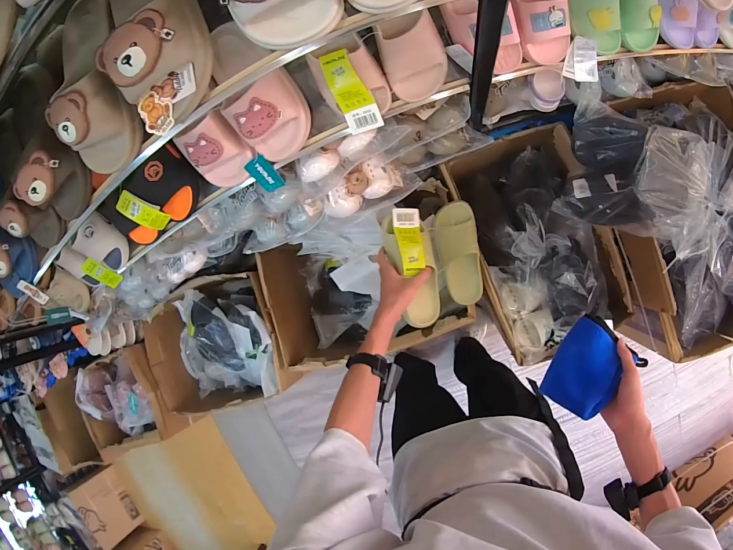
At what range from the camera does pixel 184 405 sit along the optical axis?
1240 mm

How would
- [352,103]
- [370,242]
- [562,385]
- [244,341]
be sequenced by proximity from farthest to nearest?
[244,341]
[370,242]
[352,103]
[562,385]

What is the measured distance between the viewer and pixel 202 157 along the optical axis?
0.536m

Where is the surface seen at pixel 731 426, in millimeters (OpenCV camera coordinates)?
(2056, 861, 1069)

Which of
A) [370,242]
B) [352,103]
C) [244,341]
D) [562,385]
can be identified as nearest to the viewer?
[562,385]

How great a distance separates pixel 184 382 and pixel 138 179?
1013 mm

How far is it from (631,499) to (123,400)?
5.256ft

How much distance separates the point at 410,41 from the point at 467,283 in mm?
544

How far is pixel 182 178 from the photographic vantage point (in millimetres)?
586

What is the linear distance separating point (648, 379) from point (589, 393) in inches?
54.22

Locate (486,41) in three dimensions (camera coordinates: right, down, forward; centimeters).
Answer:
(14.1, -31.1, 37.5)

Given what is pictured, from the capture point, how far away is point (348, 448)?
16.51 inches

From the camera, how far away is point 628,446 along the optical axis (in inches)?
13.93

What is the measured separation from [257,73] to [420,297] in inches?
21.32

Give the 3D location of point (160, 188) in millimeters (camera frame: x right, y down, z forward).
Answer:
(-393, -163, 574)

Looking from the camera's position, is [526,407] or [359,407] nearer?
[359,407]

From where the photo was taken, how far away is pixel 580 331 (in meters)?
0.465

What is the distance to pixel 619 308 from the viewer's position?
0.778m

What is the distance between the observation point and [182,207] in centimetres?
62.7

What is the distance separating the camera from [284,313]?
1072mm

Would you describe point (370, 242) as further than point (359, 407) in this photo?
Yes

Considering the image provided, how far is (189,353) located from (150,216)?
89.5cm

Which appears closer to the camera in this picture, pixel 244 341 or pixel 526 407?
pixel 526 407
